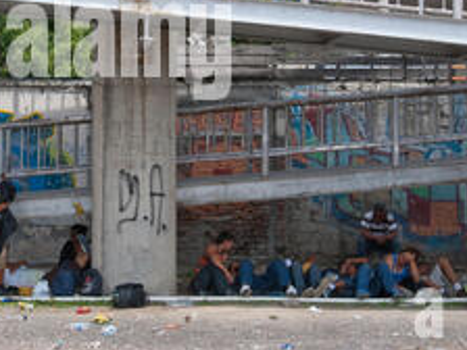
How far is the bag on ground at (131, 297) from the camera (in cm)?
888.3
